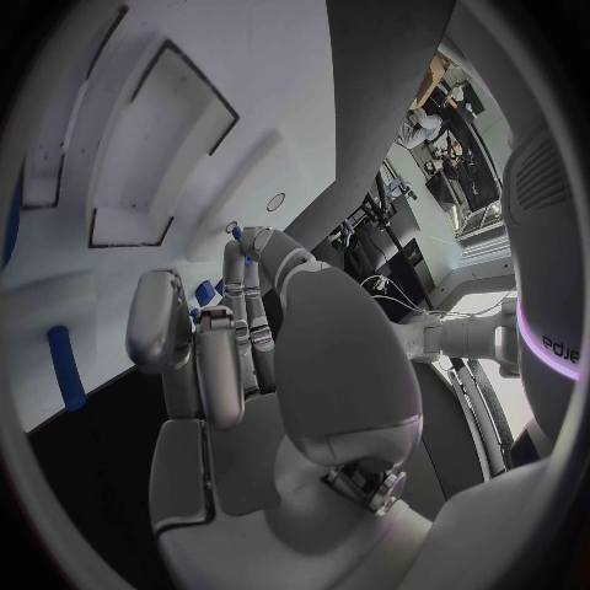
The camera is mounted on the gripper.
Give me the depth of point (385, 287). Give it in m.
About 2.644 meters
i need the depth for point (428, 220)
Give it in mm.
About 2442 millimeters
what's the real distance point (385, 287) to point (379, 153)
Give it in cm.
About 281.7 centimeters
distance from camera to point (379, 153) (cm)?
About 25.5 centimeters
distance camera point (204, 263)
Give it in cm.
About 15.4 centimeters
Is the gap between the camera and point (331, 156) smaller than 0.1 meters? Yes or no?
No
